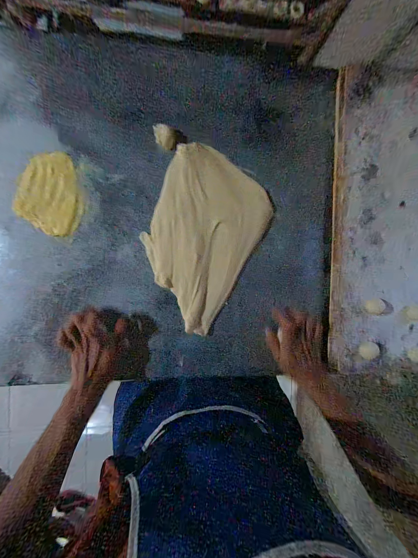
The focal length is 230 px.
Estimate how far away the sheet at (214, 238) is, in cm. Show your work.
Endpoints: (265, 189), (185, 330)
Physical size ≈ 30.2 cm
Apparent size = sqrt((265 - 185)^2 + (330 - 189)^2) = 162 px
Depth = focal length * physical size / apparent size = 230 * 30.2 / 162 = 42.9 cm
